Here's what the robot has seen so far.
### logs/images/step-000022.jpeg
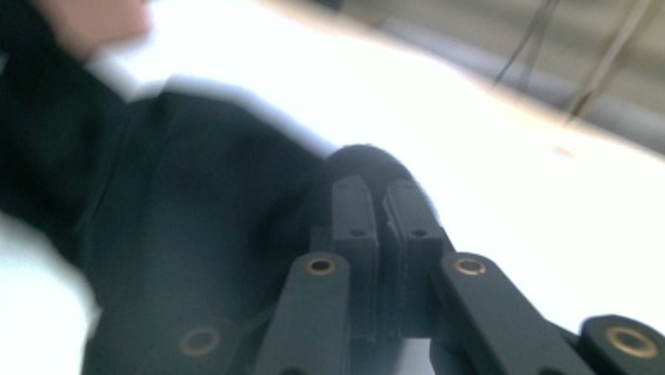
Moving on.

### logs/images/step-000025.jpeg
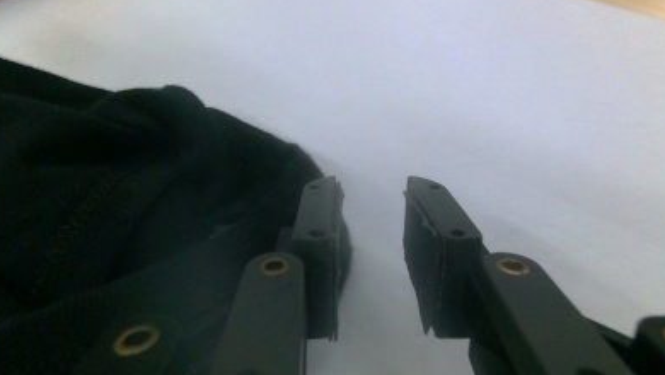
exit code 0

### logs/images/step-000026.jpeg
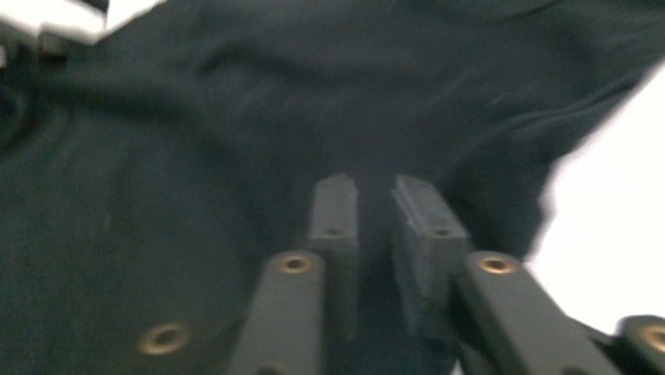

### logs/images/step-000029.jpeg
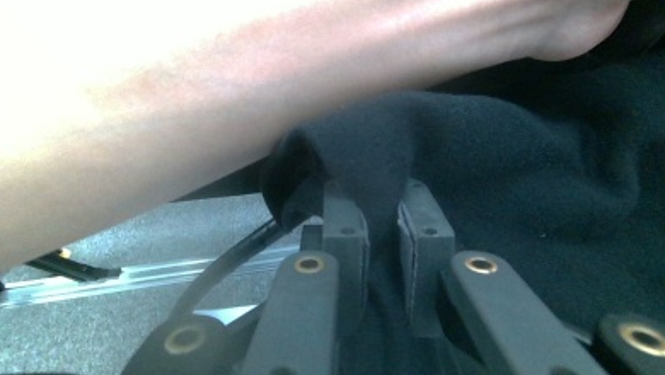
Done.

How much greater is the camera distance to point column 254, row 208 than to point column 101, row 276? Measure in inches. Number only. 9.2
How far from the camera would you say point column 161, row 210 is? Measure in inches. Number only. 56.3
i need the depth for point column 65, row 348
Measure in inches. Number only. 39.3
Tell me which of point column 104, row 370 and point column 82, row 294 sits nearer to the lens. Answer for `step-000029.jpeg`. point column 104, row 370
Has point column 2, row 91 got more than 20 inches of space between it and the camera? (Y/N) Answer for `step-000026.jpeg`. N
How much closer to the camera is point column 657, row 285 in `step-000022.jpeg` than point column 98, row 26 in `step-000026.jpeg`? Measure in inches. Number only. 1.7
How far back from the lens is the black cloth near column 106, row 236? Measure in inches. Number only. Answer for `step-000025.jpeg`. 4.4
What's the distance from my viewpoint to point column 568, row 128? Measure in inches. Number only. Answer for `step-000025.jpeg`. 6.6
